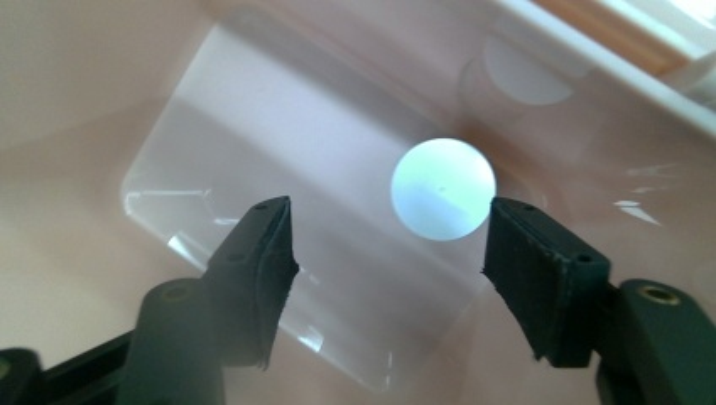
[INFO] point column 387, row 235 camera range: 20 cm.
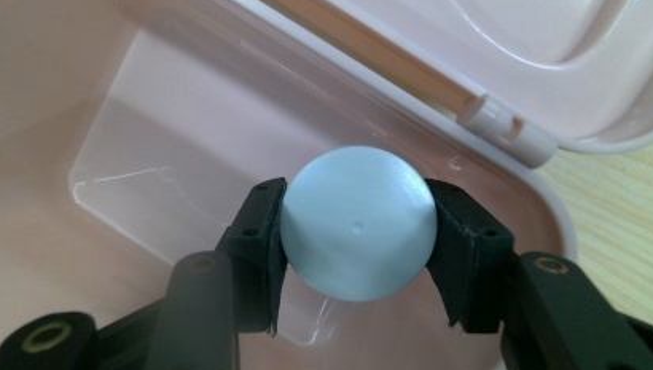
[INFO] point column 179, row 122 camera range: 22 cm.
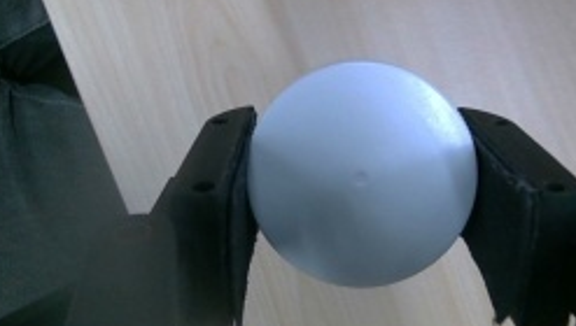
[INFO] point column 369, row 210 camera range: 8 cm.
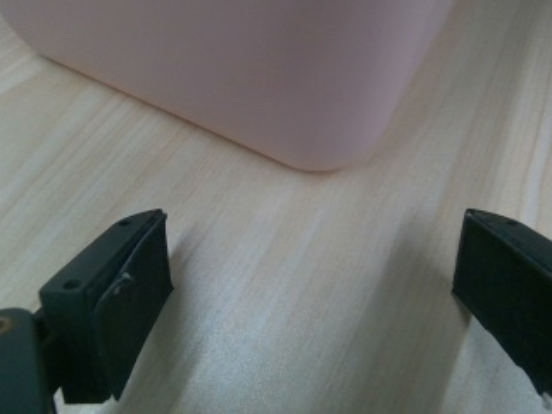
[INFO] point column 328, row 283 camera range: 12 cm.
